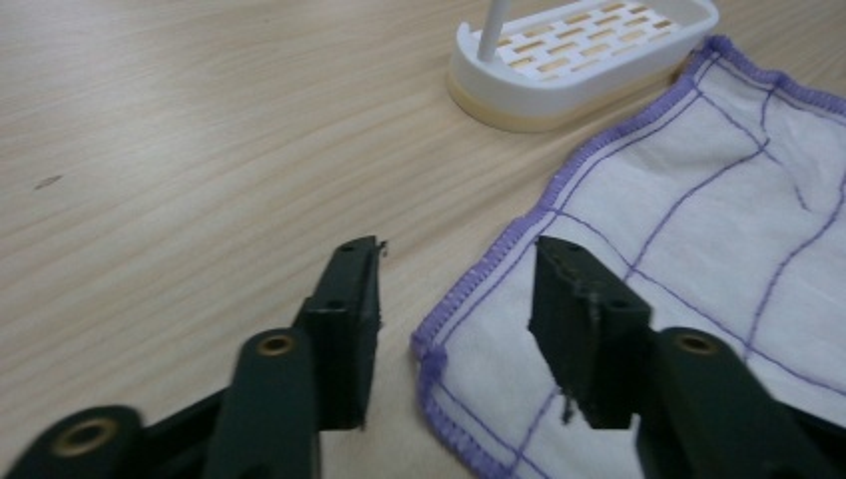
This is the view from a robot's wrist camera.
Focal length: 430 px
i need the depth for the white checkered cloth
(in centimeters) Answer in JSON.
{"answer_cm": 18.7}
